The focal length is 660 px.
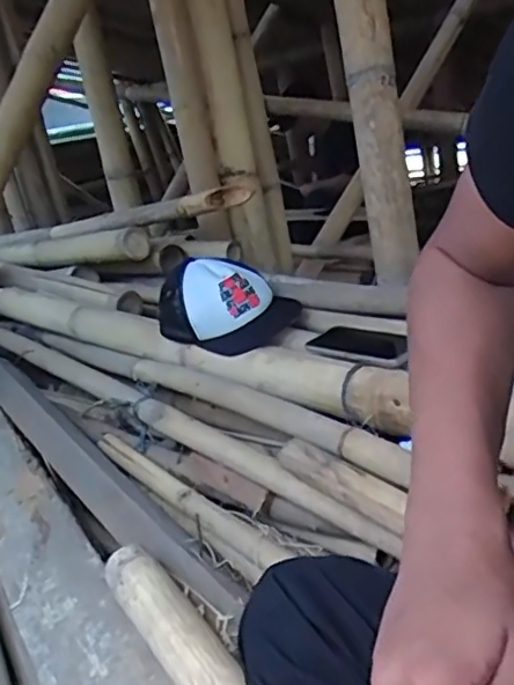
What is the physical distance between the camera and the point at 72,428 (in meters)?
1.048

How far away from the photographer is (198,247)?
1429mm

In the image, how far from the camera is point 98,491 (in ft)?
2.807

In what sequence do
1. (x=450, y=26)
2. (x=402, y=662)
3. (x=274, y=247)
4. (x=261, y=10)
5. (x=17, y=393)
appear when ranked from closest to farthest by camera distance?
(x=402, y=662) → (x=17, y=393) → (x=274, y=247) → (x=450, y=26) → (x=261, y=10)

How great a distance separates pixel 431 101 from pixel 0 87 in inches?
57.24

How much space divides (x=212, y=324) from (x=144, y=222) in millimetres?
449

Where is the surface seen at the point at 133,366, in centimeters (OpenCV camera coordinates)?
(-21.6, 4.1, 114.5)

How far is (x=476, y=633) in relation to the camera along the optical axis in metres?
0.290

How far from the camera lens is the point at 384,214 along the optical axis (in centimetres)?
118.2

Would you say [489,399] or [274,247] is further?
[274,247]

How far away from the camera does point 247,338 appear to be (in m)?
1.032

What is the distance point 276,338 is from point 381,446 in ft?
1.013

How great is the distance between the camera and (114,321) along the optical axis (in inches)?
48.90

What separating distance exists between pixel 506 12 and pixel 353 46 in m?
1.576

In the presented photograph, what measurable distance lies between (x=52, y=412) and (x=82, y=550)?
35.5 centimetres

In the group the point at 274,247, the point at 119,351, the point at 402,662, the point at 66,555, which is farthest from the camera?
the point at 274,247

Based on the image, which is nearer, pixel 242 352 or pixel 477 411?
pixel 477 411

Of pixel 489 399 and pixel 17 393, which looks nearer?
pixel 489 399

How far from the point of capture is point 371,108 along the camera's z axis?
43.60 inches

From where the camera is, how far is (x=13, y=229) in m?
2.031

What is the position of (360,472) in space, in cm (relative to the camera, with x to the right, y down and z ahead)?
(11.2, 14.0, 72.7)

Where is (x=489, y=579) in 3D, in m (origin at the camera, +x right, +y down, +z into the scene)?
(0.104, 0.106, 0.308)

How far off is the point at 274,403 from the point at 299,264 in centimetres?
88.2
